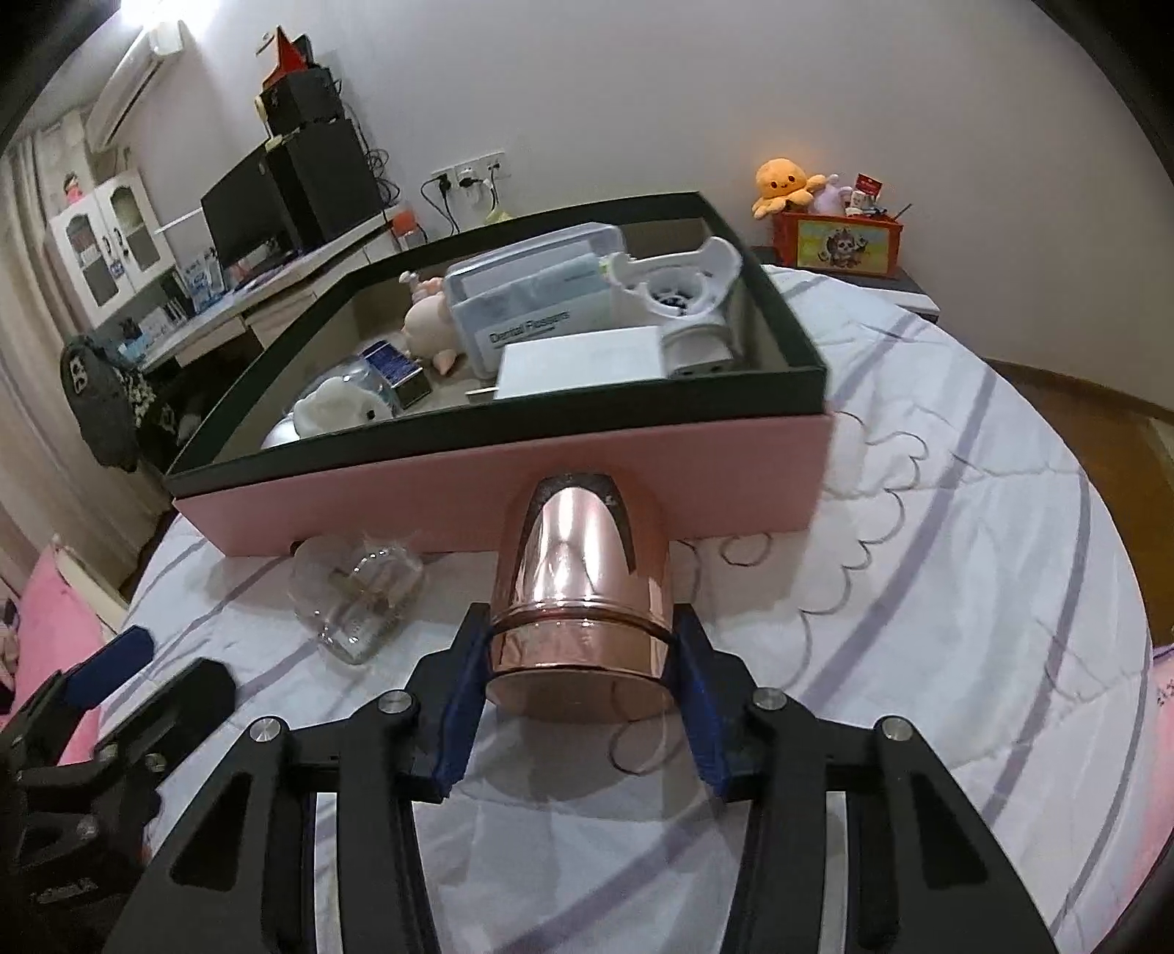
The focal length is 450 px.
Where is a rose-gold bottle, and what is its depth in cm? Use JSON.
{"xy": [580, 591], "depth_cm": 9.4}
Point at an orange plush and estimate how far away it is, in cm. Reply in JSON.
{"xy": [780, 180], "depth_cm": 80.0}
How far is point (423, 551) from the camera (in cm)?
16.0
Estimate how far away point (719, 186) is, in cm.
98.1
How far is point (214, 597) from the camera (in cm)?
17.1
